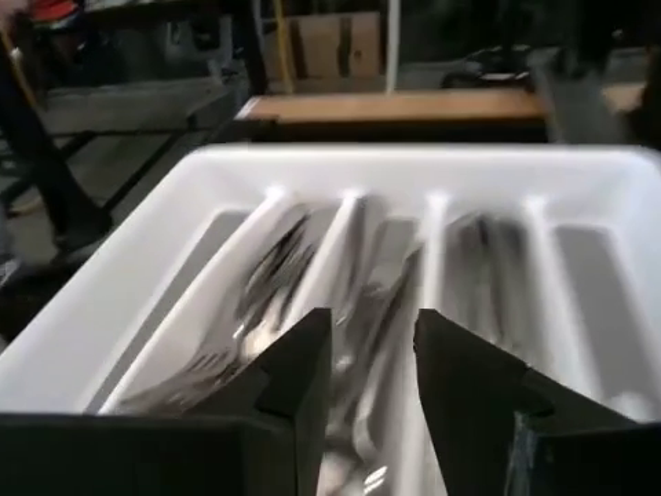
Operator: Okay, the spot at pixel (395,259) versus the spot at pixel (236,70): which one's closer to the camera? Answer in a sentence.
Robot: The spot at pixel (395,259) is in front.
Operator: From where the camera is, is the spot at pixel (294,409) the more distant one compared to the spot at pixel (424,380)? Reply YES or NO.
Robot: NO
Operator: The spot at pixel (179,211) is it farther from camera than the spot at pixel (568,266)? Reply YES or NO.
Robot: YES
